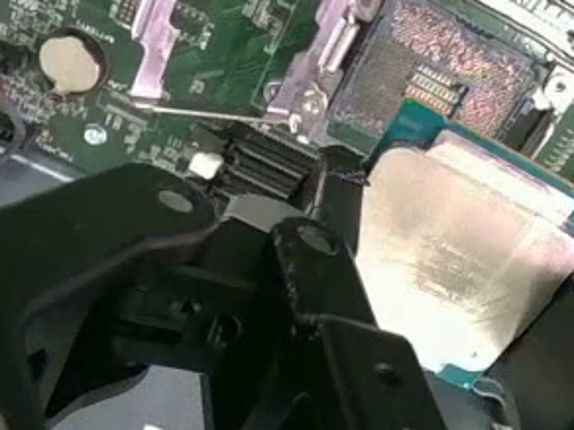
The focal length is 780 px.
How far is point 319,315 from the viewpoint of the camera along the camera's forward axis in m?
0.093

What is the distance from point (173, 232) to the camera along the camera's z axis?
9.9cm

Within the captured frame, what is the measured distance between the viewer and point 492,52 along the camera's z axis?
256mm

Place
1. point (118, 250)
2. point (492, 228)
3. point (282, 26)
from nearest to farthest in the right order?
point (118, 250), point (492, 228), point (282, 26)

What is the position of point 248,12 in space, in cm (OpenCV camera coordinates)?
(-1.2, -6.6, 26.8)

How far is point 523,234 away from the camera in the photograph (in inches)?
5.41

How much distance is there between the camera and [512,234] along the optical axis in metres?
0.138

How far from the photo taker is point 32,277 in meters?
0.082

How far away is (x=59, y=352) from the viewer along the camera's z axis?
0.092 m

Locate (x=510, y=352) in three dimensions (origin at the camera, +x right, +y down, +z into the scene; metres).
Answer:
(0.044, 0.027, 0.150)

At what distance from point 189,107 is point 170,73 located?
0.043 ft

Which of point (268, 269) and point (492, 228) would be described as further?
point (492, 228)

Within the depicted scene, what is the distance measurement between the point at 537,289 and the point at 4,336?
0.331 ft

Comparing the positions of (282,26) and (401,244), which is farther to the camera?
(282,26)

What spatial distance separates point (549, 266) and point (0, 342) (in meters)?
0.100

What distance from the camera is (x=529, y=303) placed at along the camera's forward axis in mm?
145

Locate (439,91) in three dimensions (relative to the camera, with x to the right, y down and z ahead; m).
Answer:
(0.052, -0.042, 0.265)

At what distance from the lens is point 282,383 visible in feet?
0.308

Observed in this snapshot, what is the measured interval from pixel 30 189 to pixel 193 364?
201mm

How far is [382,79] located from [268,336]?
17.7 centimetres

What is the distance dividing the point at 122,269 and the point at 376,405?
0.111 ft

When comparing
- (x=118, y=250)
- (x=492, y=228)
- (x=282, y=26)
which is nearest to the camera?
(x=118, y=250)
